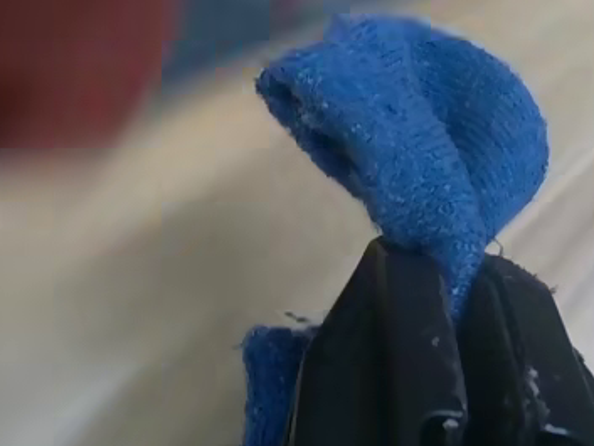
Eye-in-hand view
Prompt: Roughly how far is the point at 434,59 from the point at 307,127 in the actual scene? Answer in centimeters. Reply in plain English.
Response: roughly 2.3 cm

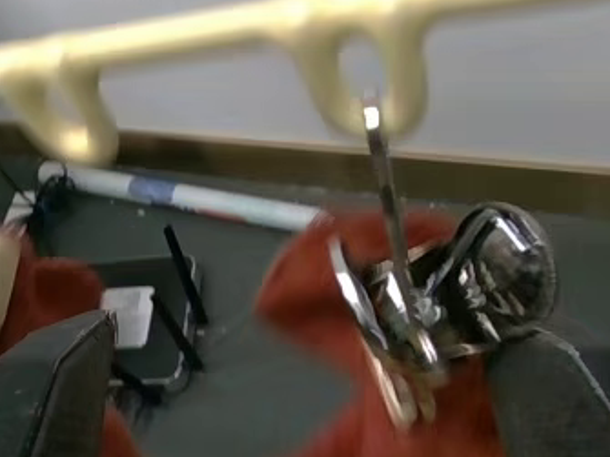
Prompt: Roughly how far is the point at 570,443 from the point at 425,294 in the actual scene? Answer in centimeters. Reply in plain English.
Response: roughly 2.8 cm

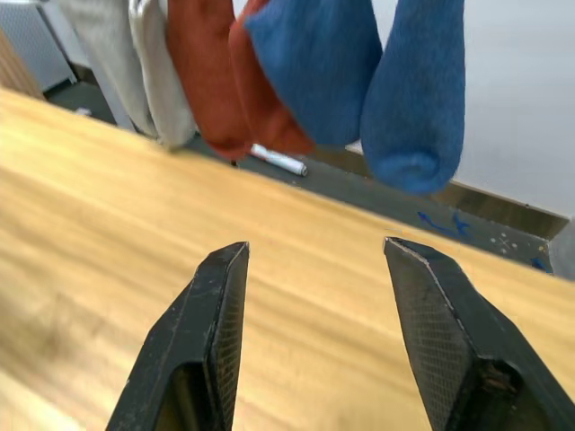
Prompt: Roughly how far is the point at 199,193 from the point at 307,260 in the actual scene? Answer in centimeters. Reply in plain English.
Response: roughly 14.2 cm

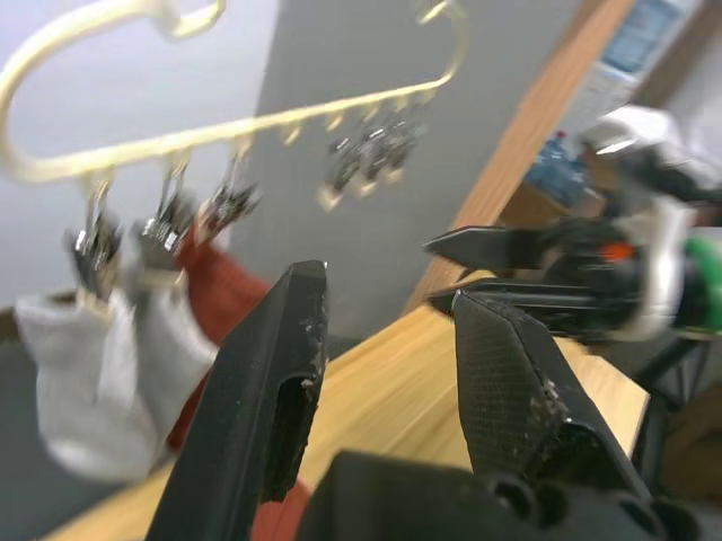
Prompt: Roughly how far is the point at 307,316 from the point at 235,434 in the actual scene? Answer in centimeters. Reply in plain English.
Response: roughly 2.4 cm

